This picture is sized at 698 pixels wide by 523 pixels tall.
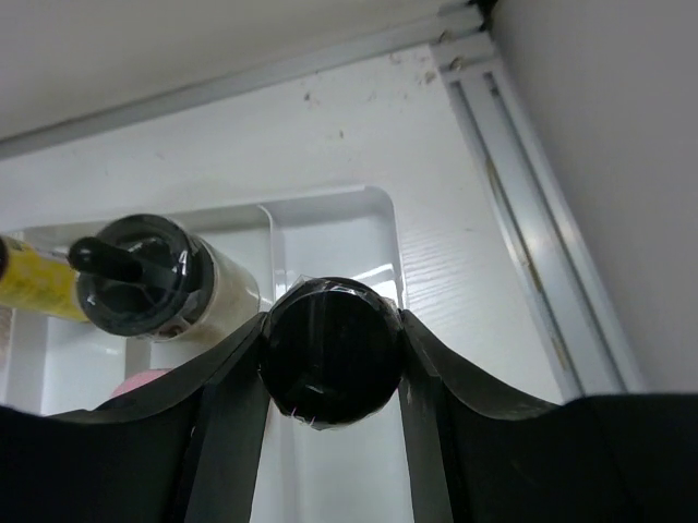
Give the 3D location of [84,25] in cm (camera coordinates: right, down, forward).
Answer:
(-18.8, -16.9, 30.1)

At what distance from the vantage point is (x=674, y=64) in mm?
244

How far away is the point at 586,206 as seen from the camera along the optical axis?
1.091 ft

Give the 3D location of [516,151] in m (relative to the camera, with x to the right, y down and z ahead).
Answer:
(0.137, -0.094, 0.356)

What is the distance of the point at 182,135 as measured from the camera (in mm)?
355

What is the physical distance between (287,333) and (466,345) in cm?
21.3

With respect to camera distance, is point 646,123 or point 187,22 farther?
point 187,22

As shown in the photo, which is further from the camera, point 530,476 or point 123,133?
point 123,133

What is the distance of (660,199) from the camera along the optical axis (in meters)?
0.271

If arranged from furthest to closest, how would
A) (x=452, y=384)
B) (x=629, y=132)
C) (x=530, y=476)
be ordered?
(x=629, y=132), (x=452, y=384), (x=530, y=476)

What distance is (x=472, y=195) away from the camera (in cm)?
33.1

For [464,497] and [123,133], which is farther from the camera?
[123,133]

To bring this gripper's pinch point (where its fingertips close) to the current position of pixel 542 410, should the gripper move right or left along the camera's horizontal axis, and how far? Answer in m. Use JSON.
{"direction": "right", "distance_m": 0.032}

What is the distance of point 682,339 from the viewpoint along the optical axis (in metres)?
0.276

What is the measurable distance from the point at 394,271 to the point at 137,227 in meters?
0.174

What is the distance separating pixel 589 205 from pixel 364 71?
21.1 cm

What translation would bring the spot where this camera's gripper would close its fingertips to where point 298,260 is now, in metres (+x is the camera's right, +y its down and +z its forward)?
(-0.034, -0.022, 0.172)

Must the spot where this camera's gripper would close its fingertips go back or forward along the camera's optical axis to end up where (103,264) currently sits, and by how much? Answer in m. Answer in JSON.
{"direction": "forward", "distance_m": 0.029}

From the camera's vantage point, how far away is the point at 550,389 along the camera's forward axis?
29.5cm

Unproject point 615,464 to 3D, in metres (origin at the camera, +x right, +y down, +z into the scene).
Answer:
(0.019, 0.015, 0.031)

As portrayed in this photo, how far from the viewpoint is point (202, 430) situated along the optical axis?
0.075 metres

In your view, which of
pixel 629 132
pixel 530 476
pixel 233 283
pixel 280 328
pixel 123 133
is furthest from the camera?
pixel 123 133

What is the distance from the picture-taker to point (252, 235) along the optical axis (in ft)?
1.066

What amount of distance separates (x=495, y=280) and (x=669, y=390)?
5.44 inches

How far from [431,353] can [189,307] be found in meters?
0.147

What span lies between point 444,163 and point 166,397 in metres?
0.301

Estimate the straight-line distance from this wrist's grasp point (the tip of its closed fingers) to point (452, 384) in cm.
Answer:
7.1
